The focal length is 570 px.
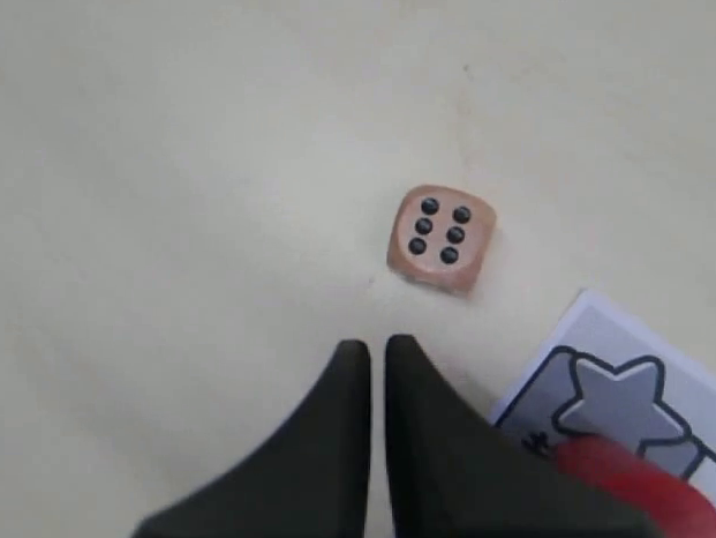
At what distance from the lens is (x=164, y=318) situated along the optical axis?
0.697 feet

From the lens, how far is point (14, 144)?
232 millimetres

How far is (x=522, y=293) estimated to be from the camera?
0.193 metres

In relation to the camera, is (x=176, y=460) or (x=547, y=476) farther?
(x=176, y=460)

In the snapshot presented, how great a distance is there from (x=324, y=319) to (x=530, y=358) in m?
0.071

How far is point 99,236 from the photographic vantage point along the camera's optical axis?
221 millimetres

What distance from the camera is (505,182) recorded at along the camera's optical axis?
199mm

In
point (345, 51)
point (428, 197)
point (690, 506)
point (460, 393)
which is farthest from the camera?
point (345, 51)

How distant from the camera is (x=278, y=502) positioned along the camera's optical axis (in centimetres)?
6.0

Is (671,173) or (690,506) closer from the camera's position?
(690,506)

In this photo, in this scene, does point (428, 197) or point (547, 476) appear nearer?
point (547, 476)

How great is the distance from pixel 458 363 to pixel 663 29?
13.6cm

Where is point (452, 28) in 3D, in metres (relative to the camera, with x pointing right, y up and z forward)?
(0.035, 0.090, 0.210)

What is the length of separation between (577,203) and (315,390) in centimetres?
13.7

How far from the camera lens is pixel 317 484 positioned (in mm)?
65

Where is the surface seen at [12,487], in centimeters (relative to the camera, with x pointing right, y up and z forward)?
(-12.7, -8.0, 21.3)

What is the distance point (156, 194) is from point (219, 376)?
0.074 m

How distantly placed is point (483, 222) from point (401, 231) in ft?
0.081

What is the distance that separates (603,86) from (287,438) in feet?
0.579

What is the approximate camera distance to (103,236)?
0.724 feet

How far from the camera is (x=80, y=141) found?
0.228m

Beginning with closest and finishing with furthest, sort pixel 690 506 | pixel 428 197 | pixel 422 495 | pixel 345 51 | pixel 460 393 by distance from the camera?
pixel 422 495, pixel 690 506, pixel 428 197, pixel 460 393, pixel 345 51

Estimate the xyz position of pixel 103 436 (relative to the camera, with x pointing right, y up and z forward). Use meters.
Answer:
(-0.092, -0.061, 0.210)
